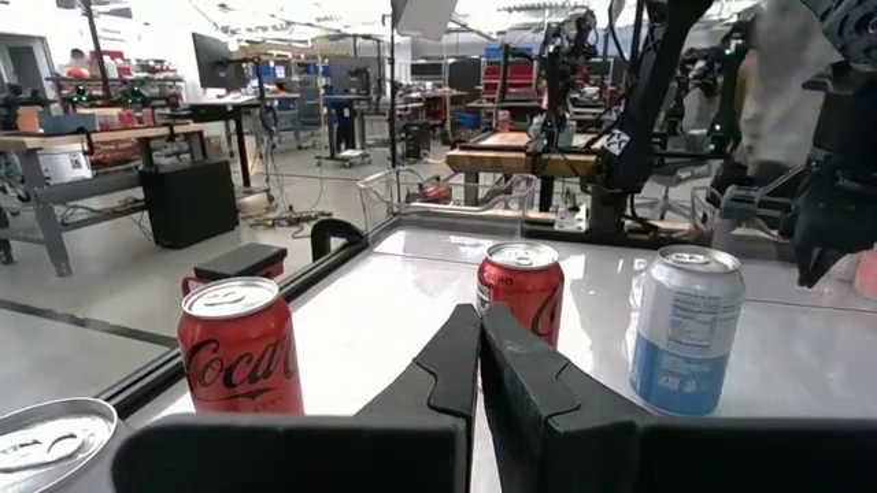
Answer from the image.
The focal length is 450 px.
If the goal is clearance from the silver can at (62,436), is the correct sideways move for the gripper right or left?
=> right
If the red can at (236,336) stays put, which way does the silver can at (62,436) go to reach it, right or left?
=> right
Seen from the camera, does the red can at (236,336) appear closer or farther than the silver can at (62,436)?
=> farther
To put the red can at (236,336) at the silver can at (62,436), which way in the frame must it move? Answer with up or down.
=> down
